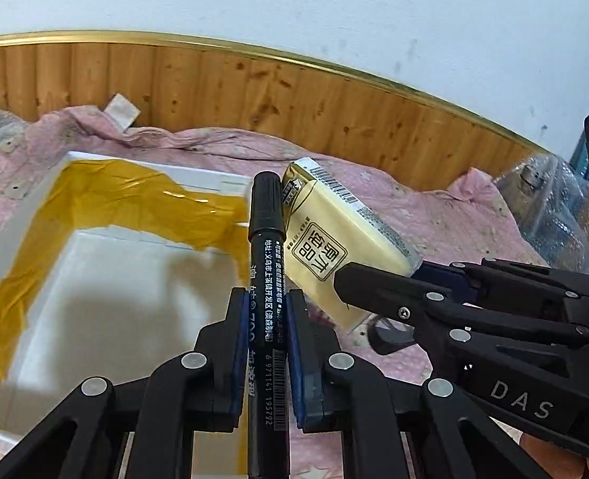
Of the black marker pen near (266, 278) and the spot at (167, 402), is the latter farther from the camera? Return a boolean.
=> false
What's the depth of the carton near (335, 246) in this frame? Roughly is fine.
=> approx. 15 cm
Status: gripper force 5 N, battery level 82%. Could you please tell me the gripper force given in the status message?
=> The gripper force is 5 N.
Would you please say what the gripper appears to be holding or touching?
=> A pale package with printed writing
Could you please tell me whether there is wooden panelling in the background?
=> Yes, there is.
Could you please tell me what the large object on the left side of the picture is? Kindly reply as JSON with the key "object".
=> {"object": "open white box"}
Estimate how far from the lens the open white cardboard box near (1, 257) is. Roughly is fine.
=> approx. 19 cm
